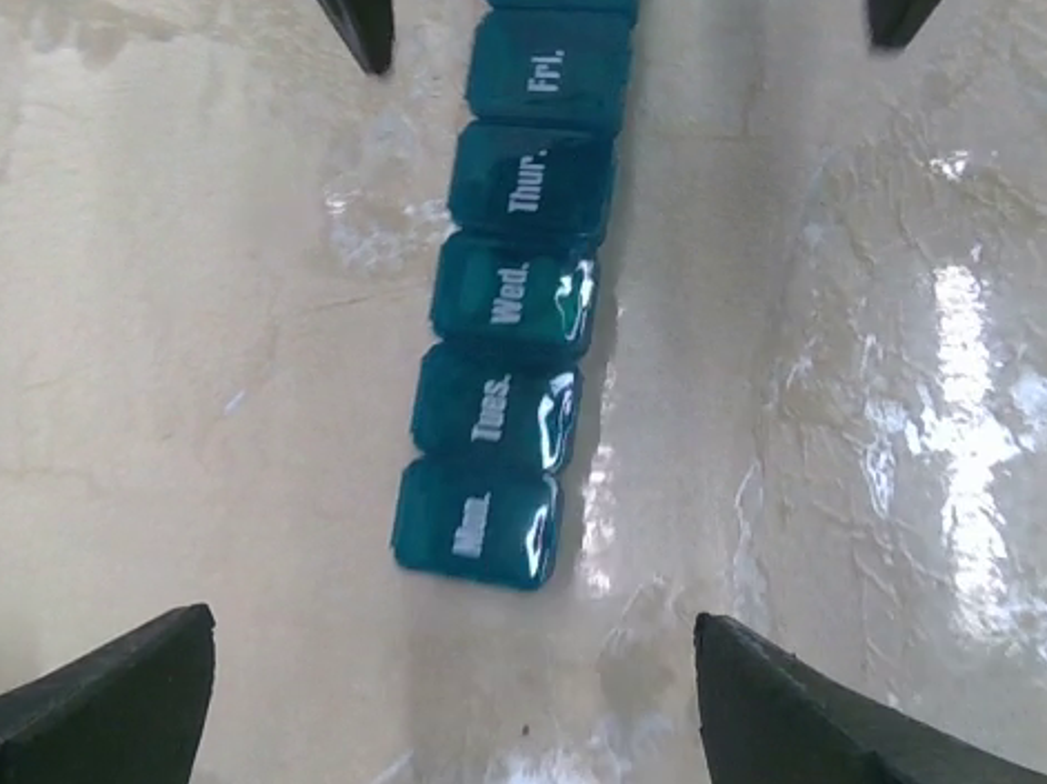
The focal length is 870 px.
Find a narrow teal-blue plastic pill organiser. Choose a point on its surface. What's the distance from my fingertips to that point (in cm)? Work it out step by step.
Where the fingertips would meet: pixel (450, 636), depth ~ 14.8 cm
Narrow teal-blue plastic pill organiser: pixel (545, 87), depth ~ 21.2 cm
Forward = object depth - fingertip depth = 21.2 - 14.8 = 6.4 cm
Right of the fingertips ~ 2.0 cm
Down from the fingertips ~ -12.4 cm
Total distance = sqrt(forward**2 + right**2 + down**2) = sqrt(6.4**2 + 2.0**2 + (-12.4)**2) = 14.1 cm
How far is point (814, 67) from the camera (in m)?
0.220
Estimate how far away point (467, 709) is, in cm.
22.9
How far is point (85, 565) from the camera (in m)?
0.260
